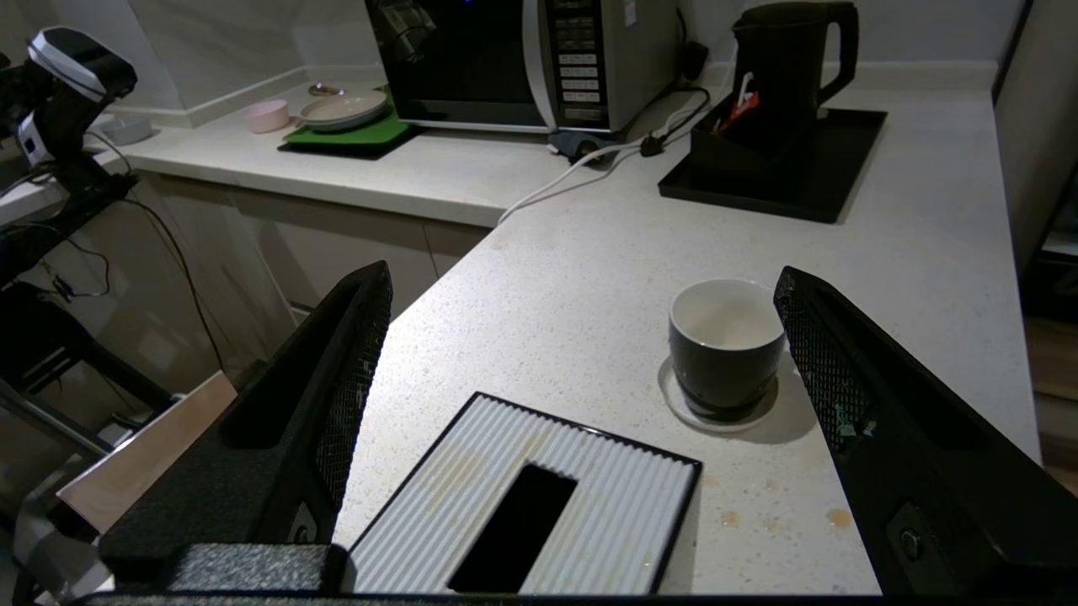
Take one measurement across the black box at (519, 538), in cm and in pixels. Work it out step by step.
Real size ≈ 2.7 cm
Opposite edges: (489, 519), (539, 552)
Size in pixels = √((539 - 489)² + (552 - 519)²) = 60 px
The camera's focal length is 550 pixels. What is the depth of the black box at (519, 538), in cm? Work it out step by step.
Distance from the camera = focal length · real size / size in pixels = 550 · 2.7 / 60 = 24.8 cm
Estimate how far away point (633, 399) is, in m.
0.503
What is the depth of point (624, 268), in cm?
66.7
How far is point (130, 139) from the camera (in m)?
1.436
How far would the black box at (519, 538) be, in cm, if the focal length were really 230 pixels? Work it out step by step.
Distance from the camera = focal length · real size / size in pixels = 230 · 2.7 / 60 = 10.3 cm
